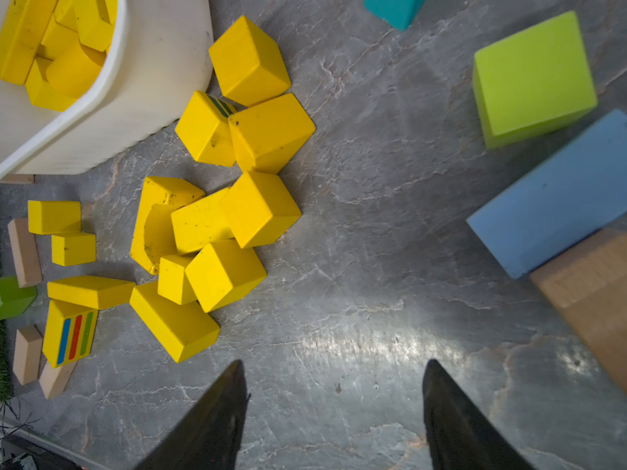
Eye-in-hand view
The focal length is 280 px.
the yellow block at (184, 329) z distance from camera: 188 mm.
Cam-frame end effector up/down to face the light blue block at (612, 169): Up.
the yellow block at (184, 329) L-R distance from jaws: 100 mm to the left.
range to the green cube at (8, 300) from gripper tips: 440 mm.
